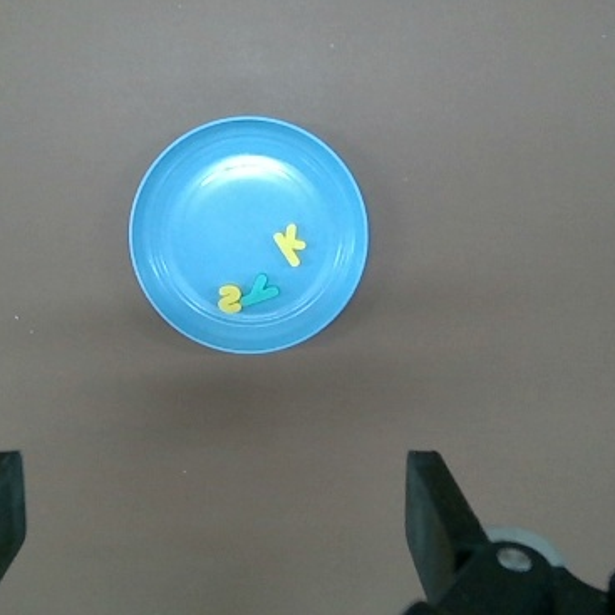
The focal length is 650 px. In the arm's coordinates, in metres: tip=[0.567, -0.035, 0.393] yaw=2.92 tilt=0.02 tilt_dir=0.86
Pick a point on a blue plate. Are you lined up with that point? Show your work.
Blue plate: at (220, 196)
Spot straight below the gripper: (252, 242)
Error right in the picture ≈ -0.026 m
Error up in the picture ≈ 0.039 m
Picture right, in the arm's axes = (cos(yaw), sin(yaw)) = (cos(2.92), sin(2.92)) = (-0.976, 0.220)
Picture up, in the arm's axes = (-sin(yaw), cos(yaw)) = (-0.220, -0.976)
Move = error right × picture right + error up × picture up = -0.026 × (-0.976, 0.220) + 0.039 × (-0.220, -0.976) = (0.017, -0.044) m
New position = tip + move = (0.567, -0.035) + (0.017, -0.044) = (0.584, -0.079) m
Length of the move = √(0.017² + (-0.044)²) = 0.047 m
Lined up (within 0.02 m)? 0.047 ≥ 0.02, so no
